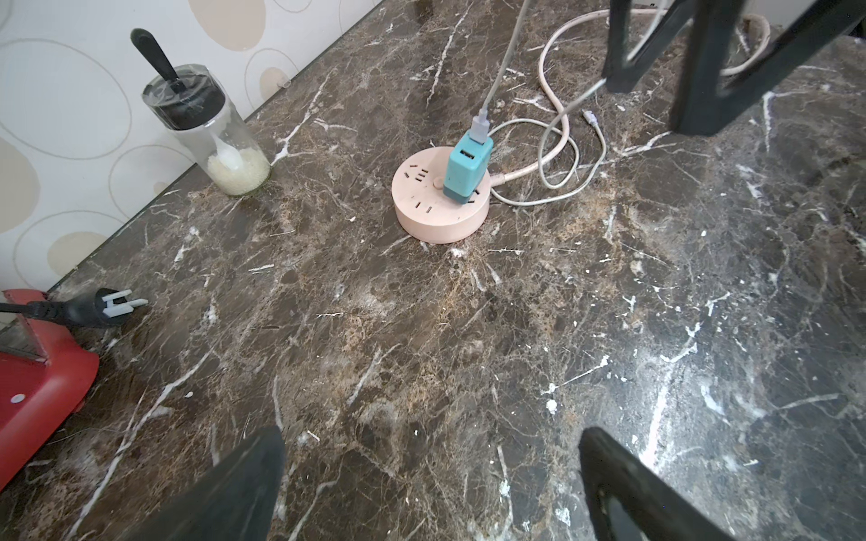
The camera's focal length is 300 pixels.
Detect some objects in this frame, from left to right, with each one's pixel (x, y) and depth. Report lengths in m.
black power plug: [104, 307]; 0.275 m
glass seasoning jar: [198, 112]; 0.285 m
pink round power strip: [422, 209]; 0.293 m
teal USB charger: [469, 161]; 0.246 m

